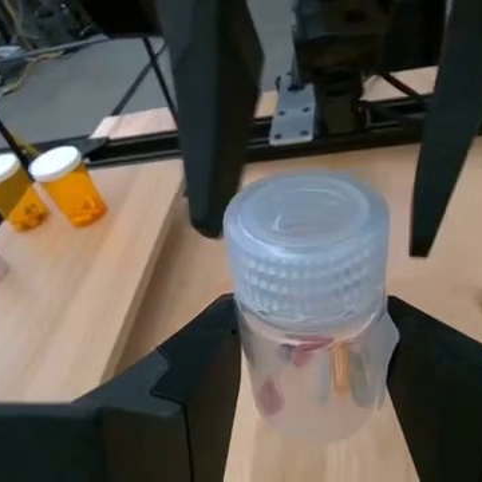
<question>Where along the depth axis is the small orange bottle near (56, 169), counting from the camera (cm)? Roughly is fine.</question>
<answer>It's about 38 centimeters away.</answer>
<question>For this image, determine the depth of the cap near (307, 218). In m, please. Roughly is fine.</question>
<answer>Around 0.08 meters.</answer>
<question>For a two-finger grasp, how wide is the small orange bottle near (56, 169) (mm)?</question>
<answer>Looks like 39 millimeters.</answer>
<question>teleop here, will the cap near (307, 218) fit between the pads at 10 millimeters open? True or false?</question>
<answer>false</answer>
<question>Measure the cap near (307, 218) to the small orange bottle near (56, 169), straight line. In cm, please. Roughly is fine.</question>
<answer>~36 centimeters</answer>
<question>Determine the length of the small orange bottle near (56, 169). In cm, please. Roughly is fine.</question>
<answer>That's around 7 centimeters.</answer>
